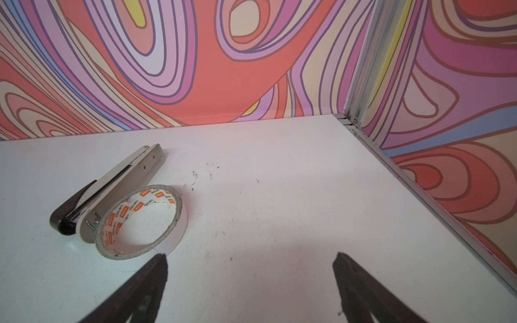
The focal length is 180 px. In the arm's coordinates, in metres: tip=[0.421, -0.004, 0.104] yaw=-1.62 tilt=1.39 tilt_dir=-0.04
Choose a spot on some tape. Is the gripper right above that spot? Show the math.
Tape: pixel (130, 256)
Going straight down, the gripper lands at: (250, 321)
Offset right in the picture ≈ -0.113 m
Offset up in the picture ≈ 0.041 m
Picture right, in the arm's axes = (cos(yaw), sin(yaw)) = (cos(-1.62), sin(-1.62)) = (-0.049, -0.999)
Picture up, in the arm's axes = (-sin(yaw), cos(yaw)) = (0.999, -0.049)
Move = offset right * picture right + offset up * picture up = -0.113 * (-0.049, -0.999) + 0.041 * (0.999, -0.049) = (0.046, 0.111) m
Target = tip + move = (0.421, -0.004) + (0.046, 0.111) = (0.467, 0.107) m
Distance to move = sqrt(0.046^2 + 0.111^2) = 0.120 m
Lined up (within 0.02 m)? 0.120 >= 0.02, so no
